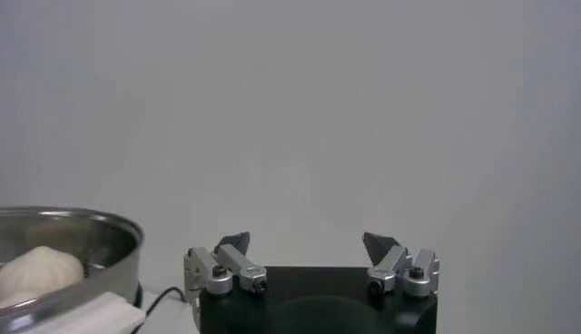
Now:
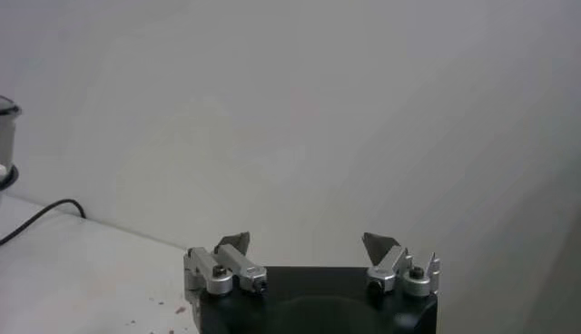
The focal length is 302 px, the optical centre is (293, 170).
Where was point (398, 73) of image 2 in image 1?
[498, 126]
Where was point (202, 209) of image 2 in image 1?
hidden
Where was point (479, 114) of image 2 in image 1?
out of view
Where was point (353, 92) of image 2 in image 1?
[448, 153]
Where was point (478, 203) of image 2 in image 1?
out of view
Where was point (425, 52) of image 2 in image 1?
[529, 99]
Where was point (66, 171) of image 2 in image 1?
[167, 257]
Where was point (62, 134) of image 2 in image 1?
[162, 223]
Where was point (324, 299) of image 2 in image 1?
on the gripper
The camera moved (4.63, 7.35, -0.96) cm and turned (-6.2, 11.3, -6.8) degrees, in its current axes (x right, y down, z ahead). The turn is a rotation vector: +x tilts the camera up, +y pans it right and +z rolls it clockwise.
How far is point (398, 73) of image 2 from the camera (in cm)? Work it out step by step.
Match in image 1: (498, 126)
Lens distortion: small
With the camera's turn undone = (498, 126) rotated by (6.2, -11.3, 6.8) degrees = (428, 118)
Disparity in y = 118 - 73 = 45 px
Pixels from centre = 118 - 170 = -52 px
Depth = (focal length × move down - pixels from centre × move ahead) / disparity = (302 × 7.35 - (-52) × (-0.96)) / 45 = (2219.7 - 49.92) / 45 = 2169.78 / 45 = 48.2 cm
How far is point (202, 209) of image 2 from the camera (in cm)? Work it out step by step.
Match in image 1: hidden, so can't triangulate
Depth ≈ 55.2 cm
